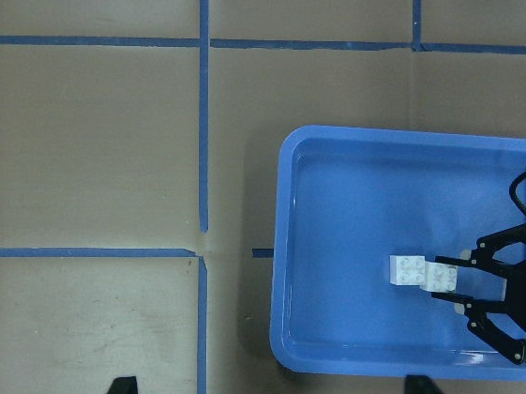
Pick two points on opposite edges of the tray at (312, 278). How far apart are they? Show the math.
True size: about 26.3 cm
Opposite edges: (402, 375), (414, 132)
Size in the image = sqrt((414 - 402)^2 + (375 - 132)^2) = 243 px
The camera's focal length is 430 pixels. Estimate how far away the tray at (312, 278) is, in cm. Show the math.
Distance from the camera = focal length * true size / size in the image = 430 * 26.3 / 243 = 46.5 cm
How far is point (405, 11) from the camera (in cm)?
50.5
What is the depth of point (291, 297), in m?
0.495
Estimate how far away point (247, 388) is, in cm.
49.4
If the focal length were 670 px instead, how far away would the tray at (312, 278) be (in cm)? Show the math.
Distance from the camera = focal length * true size / size in the image = 670 * 26.3 / 243 = 72.5 cm
